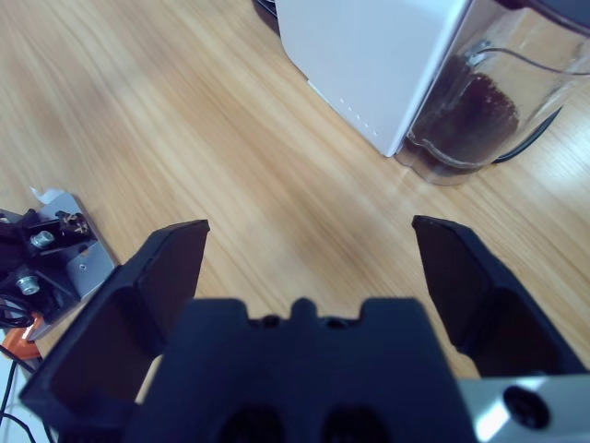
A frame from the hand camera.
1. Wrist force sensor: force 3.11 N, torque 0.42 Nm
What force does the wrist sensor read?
The wrist sensor reads a force of 3.11 N.
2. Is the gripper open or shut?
The gripper is open.
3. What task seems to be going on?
The task isn't clear, but the gripper is over a table near a white appliance with a clear container.
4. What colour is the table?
Light wood brown
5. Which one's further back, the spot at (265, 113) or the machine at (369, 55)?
spot at (265, 113)
